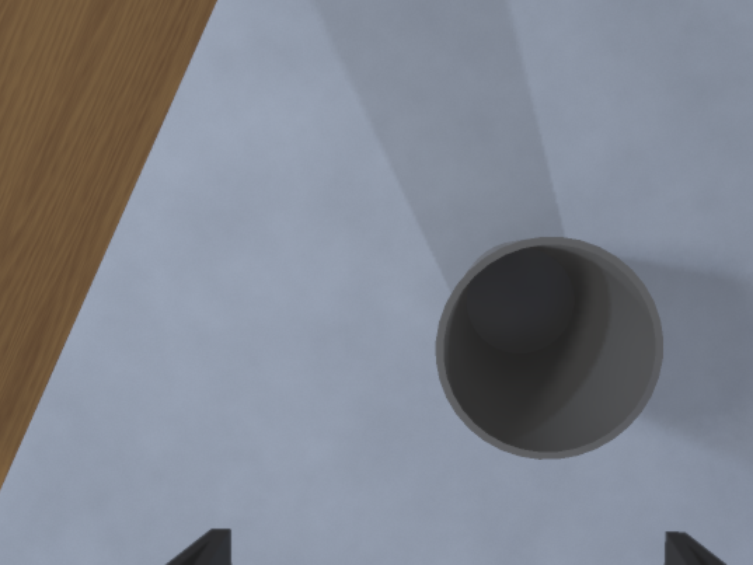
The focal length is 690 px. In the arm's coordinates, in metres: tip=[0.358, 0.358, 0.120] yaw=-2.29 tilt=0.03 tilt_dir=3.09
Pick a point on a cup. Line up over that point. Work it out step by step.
Cup: pixel (548, 348)
Going straight down, the gripper lands at: (441, 381)
Error right in the picture ≈ 0.055 m
Error up in the picture ≈ -0.011 m (as if seen from straight overhead; perspective puts the point's pixel above the landing spot)
Picture right, in the arm's axes = (cos(yaw), sin(yaw)) = (cos(-2.29), sin(-2.29)) = (-0.659, -0.752)
Picture up, in the arm's axes = (-sin(yaw), cos(yaw)) = (0.752, -0.659)
Move = error right × picture right + error up × picture up = 0.055 × (-0.659, -0.752) + (-0.011) × (0.752, -0.659) = (-0.045, -0.034) m
New position = tip + move = (0.358, 0.358) + (-0.045, -0.034) = (0.313, 0.324) m
Length of the move = √((-0.045)² + (-0.034)²) = 0.056 m
Lined up before moving (within 0.02 m)? 0.056 ≥ 0.02, so no
